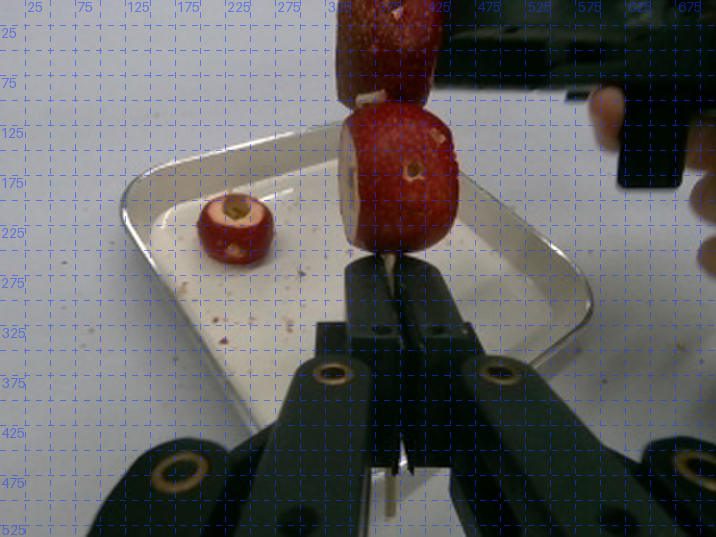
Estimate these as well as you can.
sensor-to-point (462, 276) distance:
21.2 cm
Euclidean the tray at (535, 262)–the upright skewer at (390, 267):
14.1 cm
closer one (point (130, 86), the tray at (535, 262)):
The tray at (535, 262)
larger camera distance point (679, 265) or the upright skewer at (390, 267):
Point (679, 265)
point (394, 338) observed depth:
7.6 cm
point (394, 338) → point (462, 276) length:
14.2 cm
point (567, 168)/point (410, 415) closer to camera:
Point (410, 415)
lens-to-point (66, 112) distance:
24.1 cm
